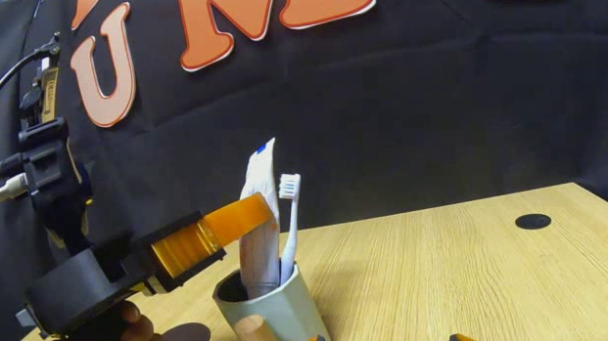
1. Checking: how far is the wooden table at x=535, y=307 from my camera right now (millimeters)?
197 mm
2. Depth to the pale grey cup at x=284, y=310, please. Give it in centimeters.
21.5 cm
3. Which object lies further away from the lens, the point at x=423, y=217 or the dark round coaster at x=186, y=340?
the point at x=423, y=217
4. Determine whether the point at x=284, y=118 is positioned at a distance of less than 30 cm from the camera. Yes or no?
no
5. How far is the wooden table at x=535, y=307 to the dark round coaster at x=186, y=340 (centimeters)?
37.7 cm
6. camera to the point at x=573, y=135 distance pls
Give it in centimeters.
41.1 cm
